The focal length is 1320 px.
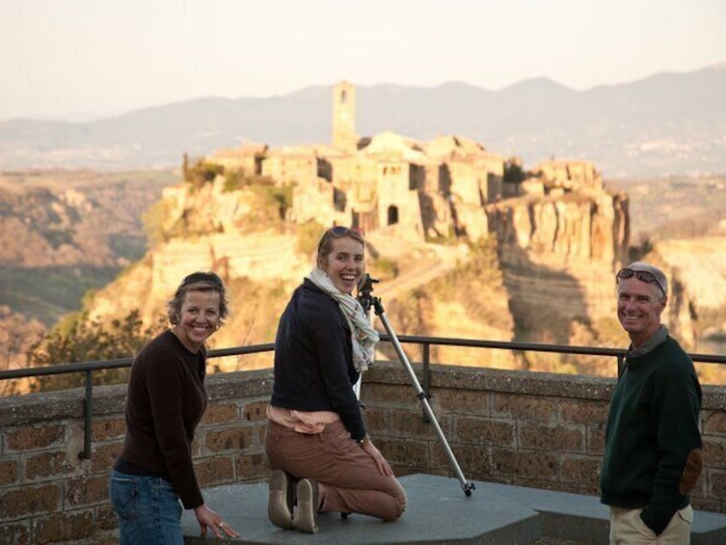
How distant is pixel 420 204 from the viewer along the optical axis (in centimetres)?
7180

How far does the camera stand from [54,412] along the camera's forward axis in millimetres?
6415

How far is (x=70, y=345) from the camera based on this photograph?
20.7m

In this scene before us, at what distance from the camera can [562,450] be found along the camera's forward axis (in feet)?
23.8

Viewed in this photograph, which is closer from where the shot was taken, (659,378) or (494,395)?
(659,378)

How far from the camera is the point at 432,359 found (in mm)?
53165

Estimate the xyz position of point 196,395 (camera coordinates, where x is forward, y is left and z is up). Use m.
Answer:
(4.57, 0.58, -0.43)

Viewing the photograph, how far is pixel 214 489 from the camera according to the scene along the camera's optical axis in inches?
235

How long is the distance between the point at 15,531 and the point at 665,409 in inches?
133

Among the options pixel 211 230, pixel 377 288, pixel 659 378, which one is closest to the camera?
pixel 659 378

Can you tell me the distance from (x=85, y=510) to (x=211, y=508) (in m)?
1.27

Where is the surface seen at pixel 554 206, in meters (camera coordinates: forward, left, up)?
(79.40, -11.55, 3.95)

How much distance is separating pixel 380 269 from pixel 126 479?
191ft

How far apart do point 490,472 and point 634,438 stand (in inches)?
123

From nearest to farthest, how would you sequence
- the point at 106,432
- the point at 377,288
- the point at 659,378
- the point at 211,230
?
1. the point at 659,378
2. the point at 106,432
3. the point at 377,288
4. the point at 211,230

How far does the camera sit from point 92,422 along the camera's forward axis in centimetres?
657

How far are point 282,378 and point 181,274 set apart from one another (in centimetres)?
6575

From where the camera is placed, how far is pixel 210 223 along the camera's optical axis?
7315 cm

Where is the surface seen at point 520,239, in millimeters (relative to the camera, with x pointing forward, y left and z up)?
(77312, -9214, 1922)

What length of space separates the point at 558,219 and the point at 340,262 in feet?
248

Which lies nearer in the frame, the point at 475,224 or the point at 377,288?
the point at 377,288

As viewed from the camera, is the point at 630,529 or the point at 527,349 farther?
the point at 527,349

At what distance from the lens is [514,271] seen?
76.2 meters
